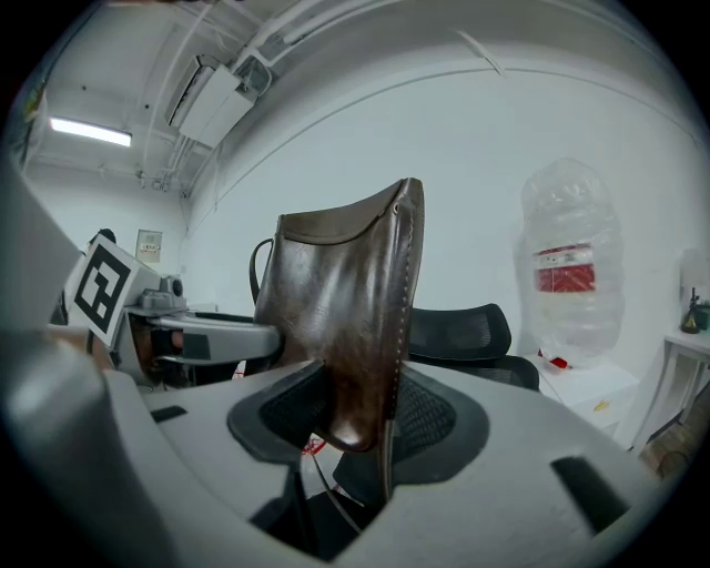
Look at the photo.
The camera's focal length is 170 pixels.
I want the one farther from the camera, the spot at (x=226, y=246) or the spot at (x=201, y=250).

the spot at (x=201, y=250)

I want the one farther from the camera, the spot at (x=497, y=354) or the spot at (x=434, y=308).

the spot at (x=434, y=308)

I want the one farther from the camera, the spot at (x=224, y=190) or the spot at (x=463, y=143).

the spot at (x=224, y=190)

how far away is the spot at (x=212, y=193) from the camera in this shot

5.2 feet

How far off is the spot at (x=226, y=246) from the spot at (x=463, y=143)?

5.8 feet

